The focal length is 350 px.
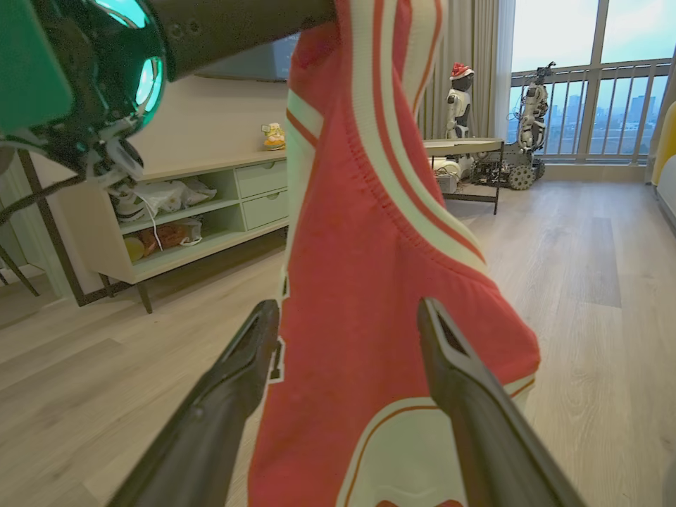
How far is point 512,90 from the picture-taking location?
333.5 centimetres

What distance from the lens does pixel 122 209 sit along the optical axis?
4.547ft

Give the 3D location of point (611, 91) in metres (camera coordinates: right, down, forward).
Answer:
(2.420, -1.436, 3.007)

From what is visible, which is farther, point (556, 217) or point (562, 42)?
point (562, 42)

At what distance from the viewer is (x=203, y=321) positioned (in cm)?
130.2

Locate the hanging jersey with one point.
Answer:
(374, 210)

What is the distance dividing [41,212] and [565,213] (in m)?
2.719

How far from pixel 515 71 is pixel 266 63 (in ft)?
8.635

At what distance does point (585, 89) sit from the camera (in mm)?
3114

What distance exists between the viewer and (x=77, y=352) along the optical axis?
3.911 ft

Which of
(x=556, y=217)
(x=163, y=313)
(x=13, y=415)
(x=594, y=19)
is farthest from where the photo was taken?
(x=594, y=19)

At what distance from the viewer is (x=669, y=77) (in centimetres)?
263.1

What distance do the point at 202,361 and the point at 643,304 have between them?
143.7 centimetres

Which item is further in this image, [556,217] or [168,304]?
[556,217]

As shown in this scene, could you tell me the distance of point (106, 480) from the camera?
711 millimetres

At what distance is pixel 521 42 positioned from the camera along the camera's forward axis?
3277 millimetres

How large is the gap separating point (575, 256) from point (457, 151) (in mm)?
839

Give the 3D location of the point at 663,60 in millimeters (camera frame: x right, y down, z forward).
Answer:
(2656, -1574, 2720)
